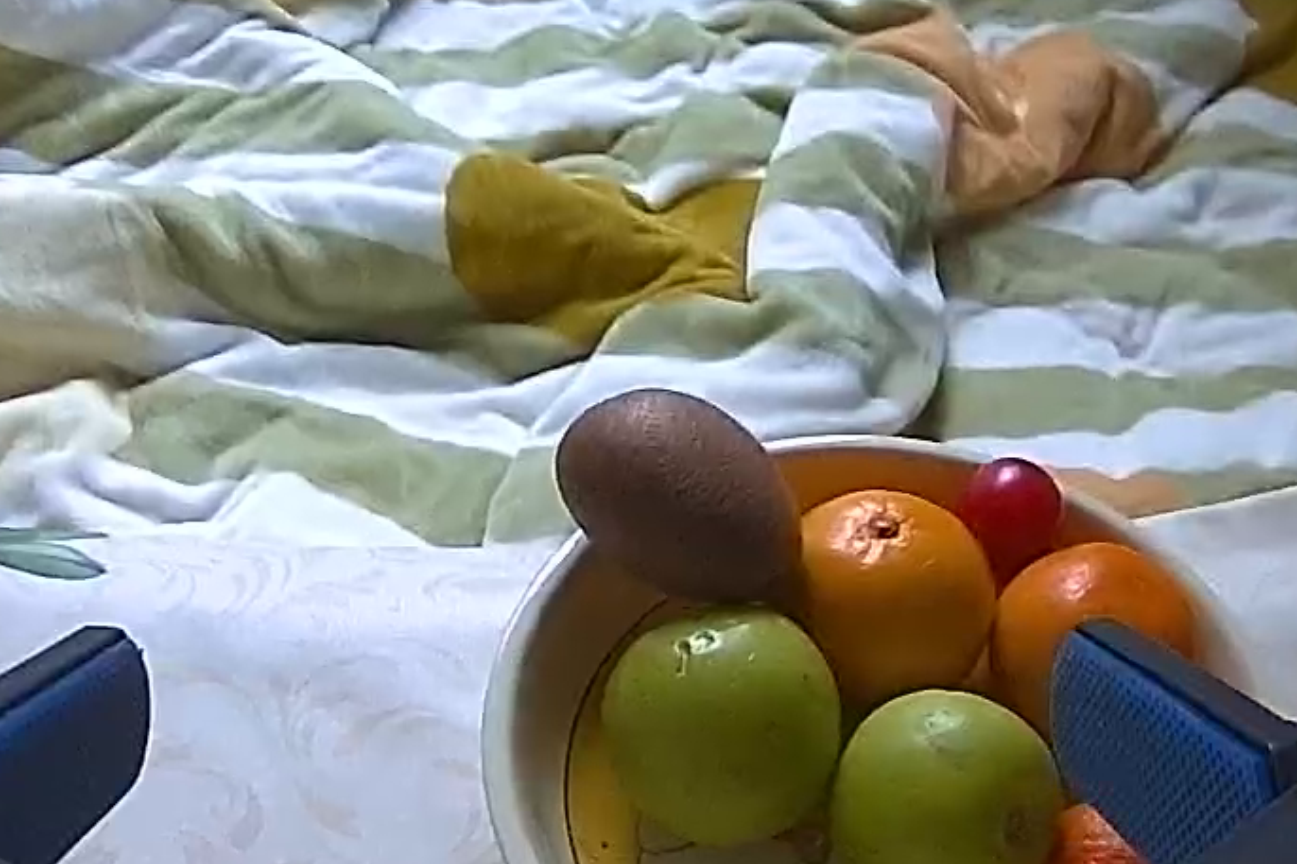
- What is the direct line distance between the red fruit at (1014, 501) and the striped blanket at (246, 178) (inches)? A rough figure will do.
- Around 21 inches, point to point.
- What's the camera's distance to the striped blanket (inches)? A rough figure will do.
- I'd estimate 31 inches.
